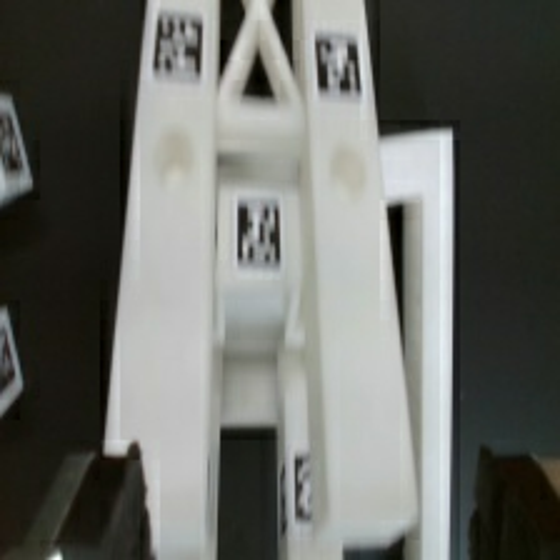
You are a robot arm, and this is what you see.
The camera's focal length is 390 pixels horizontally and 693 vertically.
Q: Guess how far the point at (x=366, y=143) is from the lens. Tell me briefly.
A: It's roughly 168 mm from the lens.
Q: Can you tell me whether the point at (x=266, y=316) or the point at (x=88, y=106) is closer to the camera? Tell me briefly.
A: The closer one is the point at (x=266, y=316).
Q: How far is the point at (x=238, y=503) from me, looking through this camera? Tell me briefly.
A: Maybe 285 mm.
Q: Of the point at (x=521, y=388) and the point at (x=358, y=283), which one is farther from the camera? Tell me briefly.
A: Looks like the point at (x=521, y=388).
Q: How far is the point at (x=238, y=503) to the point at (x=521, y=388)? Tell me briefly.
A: Around 219 mm.
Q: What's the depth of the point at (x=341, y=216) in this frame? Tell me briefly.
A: Roughly 159 mm from the viewpoint.
